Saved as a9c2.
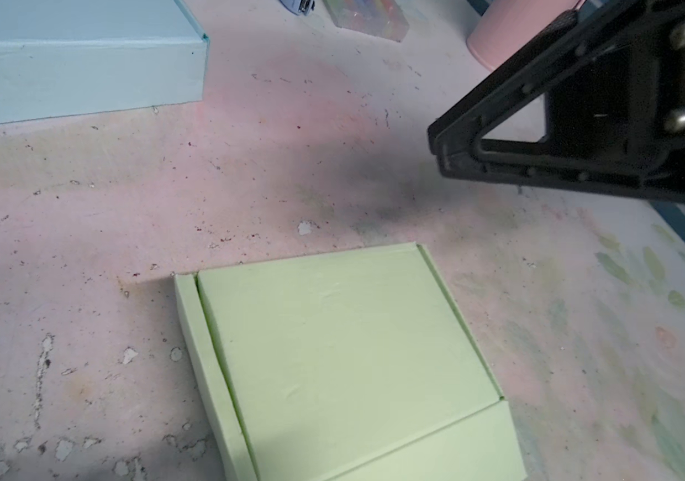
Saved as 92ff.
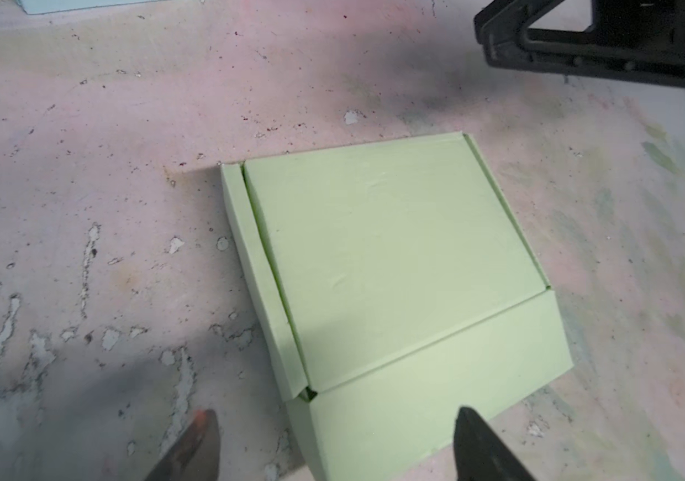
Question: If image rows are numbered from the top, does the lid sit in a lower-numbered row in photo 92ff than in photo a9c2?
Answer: yes

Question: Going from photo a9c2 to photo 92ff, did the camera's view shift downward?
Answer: yes

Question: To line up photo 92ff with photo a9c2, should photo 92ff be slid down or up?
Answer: down

